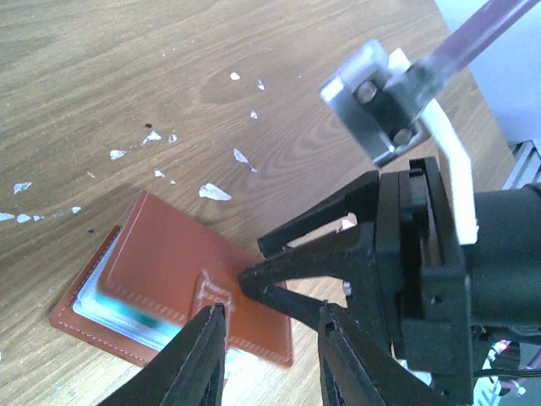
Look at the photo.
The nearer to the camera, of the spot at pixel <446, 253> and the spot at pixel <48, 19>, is the spot at pixel <446, 253>.
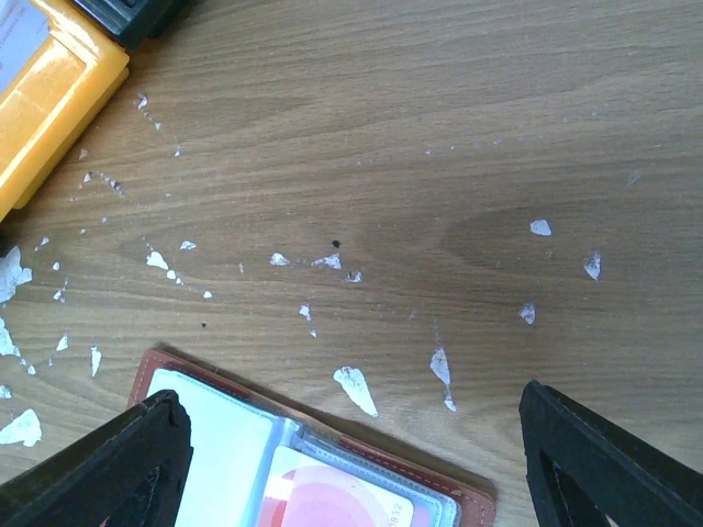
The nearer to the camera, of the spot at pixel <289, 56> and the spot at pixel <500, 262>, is the spot at pixel <500, 262>.
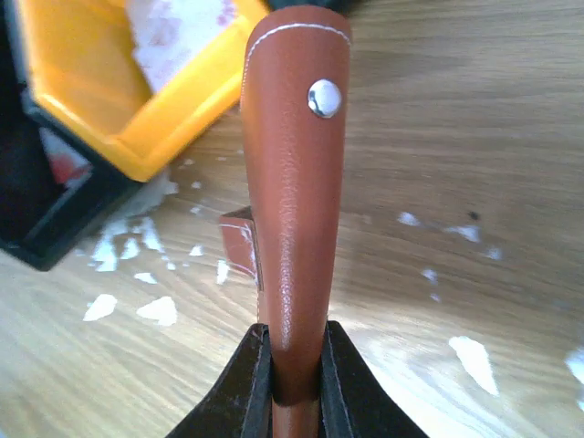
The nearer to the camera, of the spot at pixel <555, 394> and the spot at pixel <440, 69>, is the spot at pixel <555, 394>.
